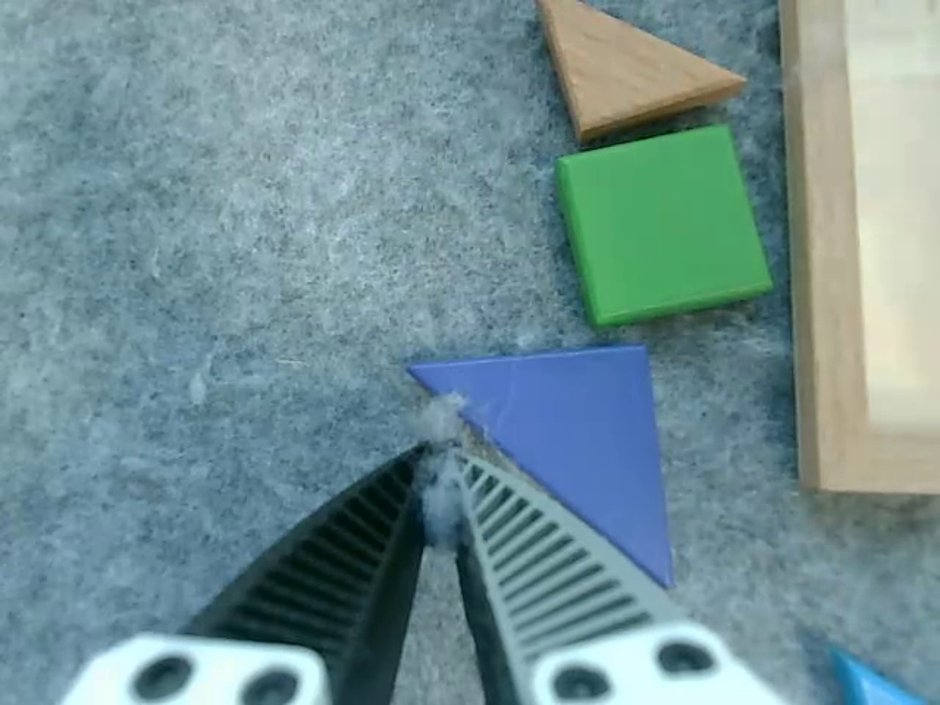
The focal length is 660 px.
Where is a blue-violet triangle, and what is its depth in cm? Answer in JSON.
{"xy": [582, 436], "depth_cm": 12.6}
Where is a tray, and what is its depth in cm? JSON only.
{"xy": [824, 294], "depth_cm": 12.5}
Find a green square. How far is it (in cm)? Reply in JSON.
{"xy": [661, 225], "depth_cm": 13.0}
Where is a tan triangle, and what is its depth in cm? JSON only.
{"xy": [619, 68], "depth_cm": 13.5}
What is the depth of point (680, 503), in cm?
13.2
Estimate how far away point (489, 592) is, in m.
0.086
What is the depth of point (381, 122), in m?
0.147
